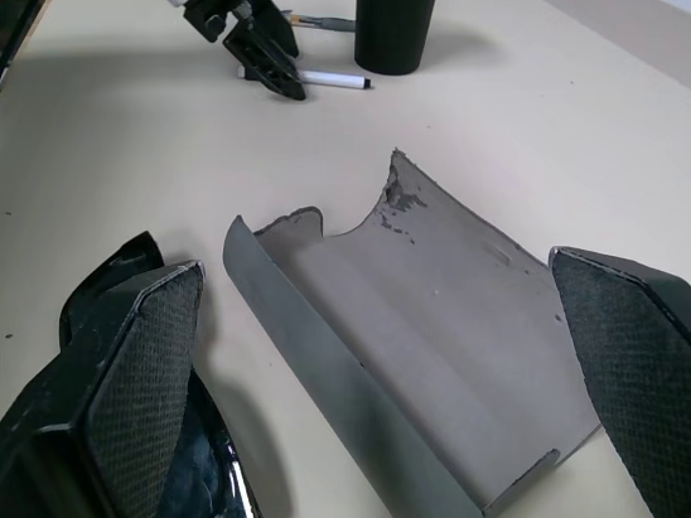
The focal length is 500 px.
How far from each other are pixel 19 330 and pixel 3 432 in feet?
0.627

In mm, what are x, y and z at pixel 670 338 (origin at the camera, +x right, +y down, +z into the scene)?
(44, 11, 69)

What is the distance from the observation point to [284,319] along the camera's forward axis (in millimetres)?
214

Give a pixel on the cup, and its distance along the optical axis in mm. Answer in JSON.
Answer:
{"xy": [400, 8], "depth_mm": 395}

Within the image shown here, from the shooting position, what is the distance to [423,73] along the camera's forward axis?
0.449 m

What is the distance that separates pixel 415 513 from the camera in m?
0.166

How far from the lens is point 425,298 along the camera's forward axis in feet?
0.790

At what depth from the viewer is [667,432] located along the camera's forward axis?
7.0 cm

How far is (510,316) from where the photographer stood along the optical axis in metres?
0.232

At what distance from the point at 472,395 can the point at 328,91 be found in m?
0.289

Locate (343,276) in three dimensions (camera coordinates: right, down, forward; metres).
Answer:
(-0.001, 0.009, 0.249)

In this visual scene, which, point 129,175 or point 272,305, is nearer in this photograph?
point 272,305

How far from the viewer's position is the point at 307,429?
19.5 cm

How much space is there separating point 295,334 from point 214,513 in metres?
0.074

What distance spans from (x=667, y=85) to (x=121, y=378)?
22.43 inches

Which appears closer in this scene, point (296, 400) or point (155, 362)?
point (155, 362)

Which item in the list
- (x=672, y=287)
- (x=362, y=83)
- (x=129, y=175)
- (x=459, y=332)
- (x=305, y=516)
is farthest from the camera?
(x=362, y=83)

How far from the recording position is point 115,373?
6.2cm
